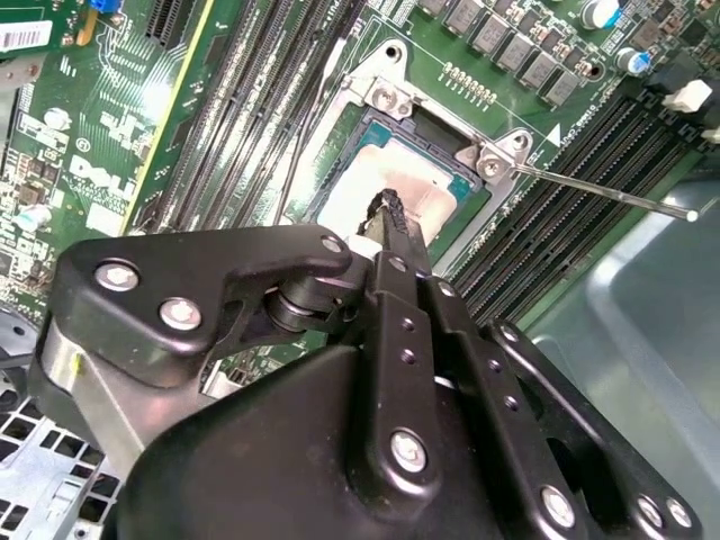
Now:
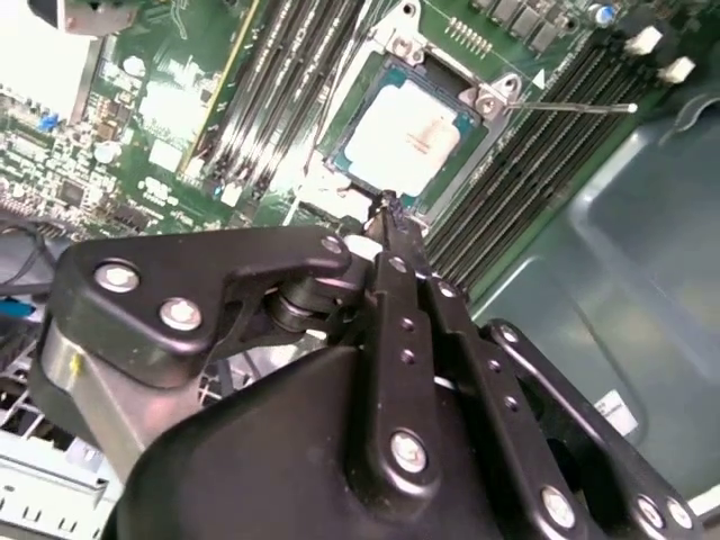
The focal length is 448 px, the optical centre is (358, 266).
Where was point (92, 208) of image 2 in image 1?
[23, 277]
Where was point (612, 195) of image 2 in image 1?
[641, 272]
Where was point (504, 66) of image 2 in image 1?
[512, 121]
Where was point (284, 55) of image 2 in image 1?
[239, 107]
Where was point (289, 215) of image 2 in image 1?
hidden
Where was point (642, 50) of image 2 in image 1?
[687, 107]
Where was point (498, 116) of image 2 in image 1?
[504, 179]
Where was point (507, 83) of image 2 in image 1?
[516, 140]
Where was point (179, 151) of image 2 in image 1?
[120, 215]
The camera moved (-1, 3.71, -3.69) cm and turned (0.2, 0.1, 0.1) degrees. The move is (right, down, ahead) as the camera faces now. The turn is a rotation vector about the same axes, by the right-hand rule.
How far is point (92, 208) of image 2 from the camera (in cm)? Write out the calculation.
Match in image 1: (23, 277)
Lens distortion: small
Without the rotation = (23, 277) rotated by (-0.2, -0.1, -0.1) degrees = (22, 279)
Shift in y = 279 - 208 = 71 px
Pixels from centre = 279 - 266 = 13 px
Depth = (focal length × move down - pixels from centre × move ahead) / shift = (448 × 3.71 - 13 × (-3.69)) / 71 = (1662.08 - (-47.97)) / 71 = 1710.05 / 71 = 24.1 cm
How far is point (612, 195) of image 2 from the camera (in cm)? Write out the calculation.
Match in image 1: (641, 272)
Lens distortion: small
Without the rotation = (641, 272) rotated by (-0.2, -0.1, -0.1) degrees = (640, 273)
Shift in y = 273 - 195 = 78 px
Pixels from centre = 273 - 266 = 7 px
Depth = (focal length × move down - pixels from centre × move ahead) / shift = (448 × 3.71 - 7 × (-3.69)) / 78 = (1662.08 - (-25.83)) / 78 = 1687.91 / 78 = 21.6 cm
